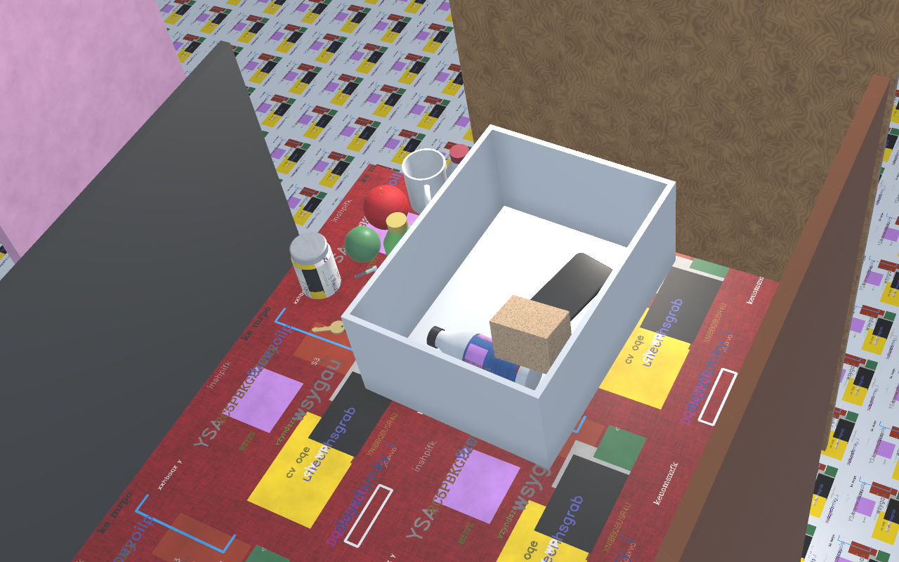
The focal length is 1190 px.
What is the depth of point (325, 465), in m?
1.635
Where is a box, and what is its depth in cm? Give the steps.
Location: (529, 333)
Edge pixels: (518, 365), (538, 303)
Size in pixels = √((538 - 518)² + (365 - 303)²) = 65 px
Actual size ≈ 8.9 cm
Distance = focal length × actual size / size in pixels = 1190 × 8.9 / 65 = 162.9 cm
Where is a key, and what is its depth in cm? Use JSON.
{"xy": [333, 328], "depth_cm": 178.3}
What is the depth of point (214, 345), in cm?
217.6
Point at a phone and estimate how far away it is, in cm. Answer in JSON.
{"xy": [574, 284], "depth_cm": 176.0}
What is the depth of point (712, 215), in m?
2.197
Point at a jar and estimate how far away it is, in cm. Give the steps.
Location: (315, 265)
Edge pixels: (304, 233), (325, 297)
Size in pixels = √((325 - 304)² + (297 - 233)²) = 67 px
Actual size ≈ 10.5 cm
Distance = focal length × actual size / size in pixels = 1190 × 10.5 / 67 = 186.5 cm
